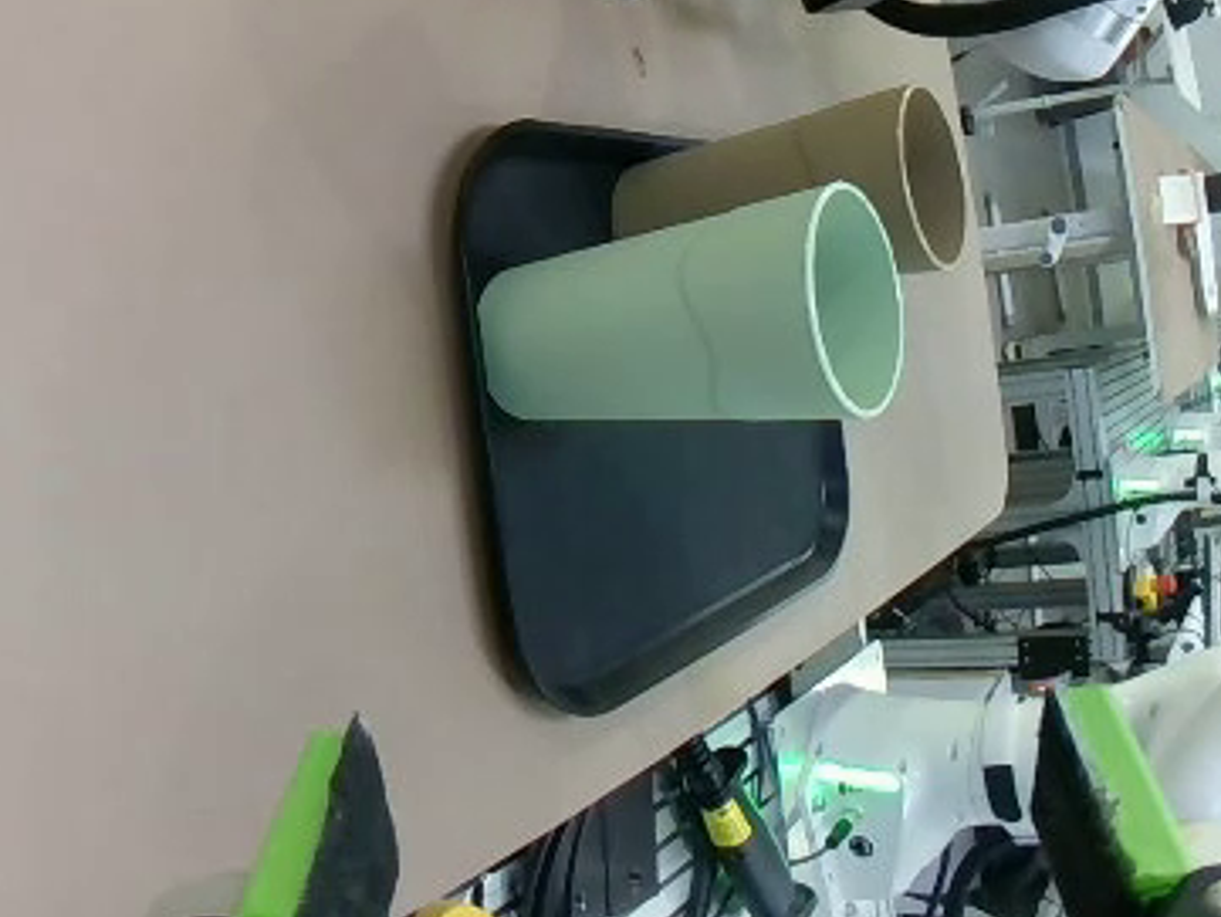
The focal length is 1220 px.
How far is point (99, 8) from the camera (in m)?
0.362
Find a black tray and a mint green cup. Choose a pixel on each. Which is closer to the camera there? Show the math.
Black tray: at (644, 539), depth ≈ 58.4 cm
Mint green cup: at (755, 312), depth ≈ 42.0 cm
Depths: 42.0 < 58.4
Answer: mint green cup
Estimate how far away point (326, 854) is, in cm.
10.7
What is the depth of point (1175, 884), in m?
0.092
